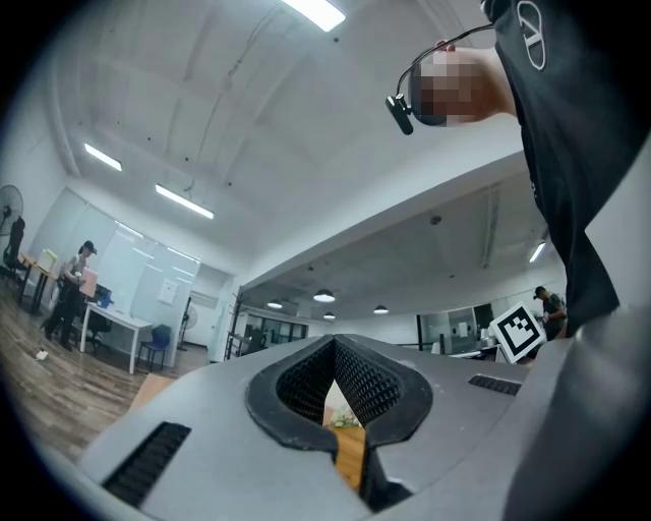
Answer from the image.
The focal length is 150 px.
- How far does the spot at (274, 267) lie from the point of view of this shot?
- 2.44 metres
- Order the spot at (198, 199) and the spot at (288, 252) by distance to the camera: which is closest?
- the spot at (288, 252)
- distance from the spot at (465, 222) to the spot at (434, 335)?
- 5.74 metres
- From the viewpoint of this shot, is the spot at (379, 140) under 1.2 metres away?
- no
- Give the depth of the spot at (465, 222) relative to the camera.
- 2.61 metres
- Checking: how far is the spot at (434, 335) from my camera right now?
- 5.92 metres
- At what distance from the camera does the spot at (445, 316) appear?
- 6.04 metres
- What is the true 3D distance from the spot at (288, 252) to the spot at (198, 199)?
- 3.09 metres
